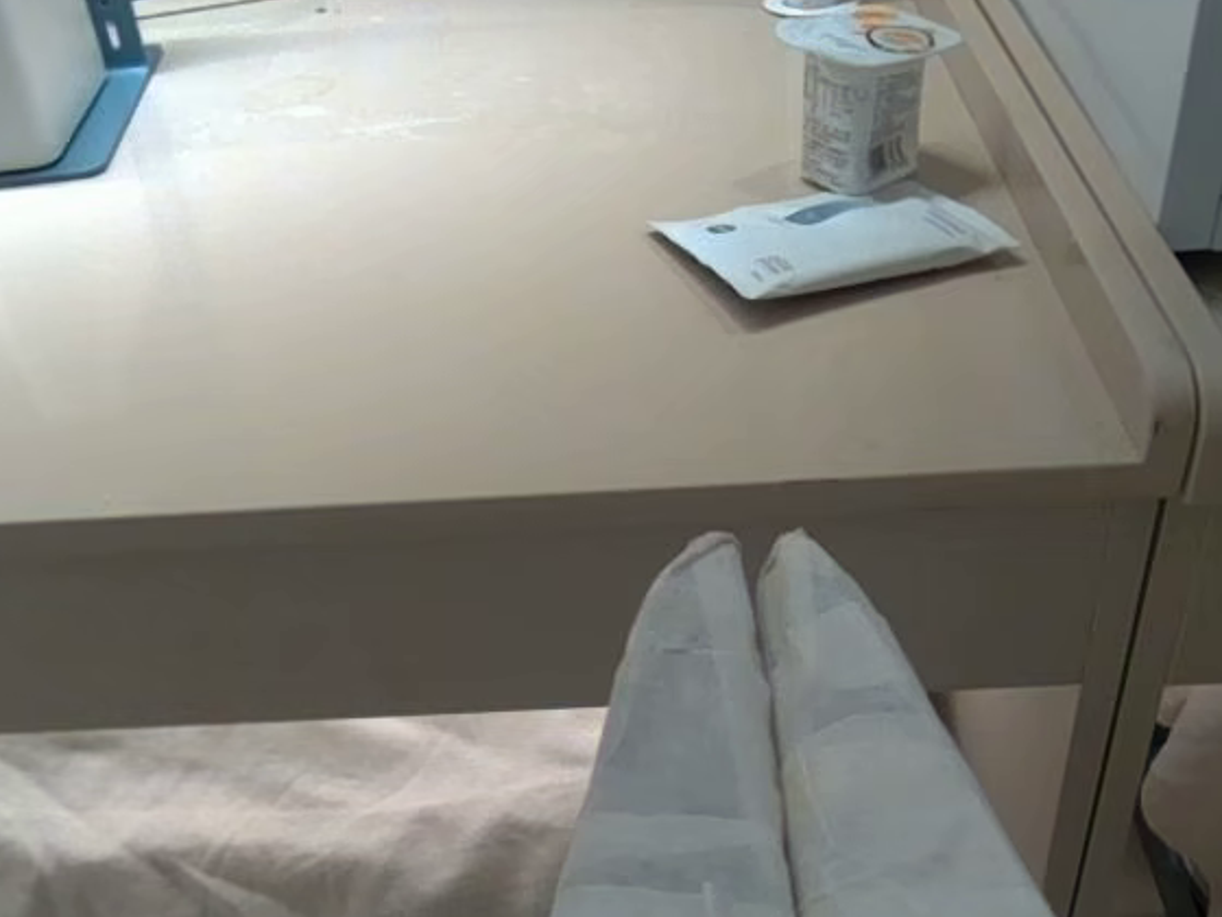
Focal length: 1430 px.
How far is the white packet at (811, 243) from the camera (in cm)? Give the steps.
Real size ≈ 11.9 cm
Opposite edges: (701, 262), (983, 215)
Size in the image = √((983 - 701)² + (262 - 215)²) = 286 px
Depth = focal length × real size / size in the image = 1430 × 11.9 / 286 = 59.5 cm
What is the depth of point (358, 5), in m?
0.877
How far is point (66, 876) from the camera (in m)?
0.787
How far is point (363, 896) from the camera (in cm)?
77.1
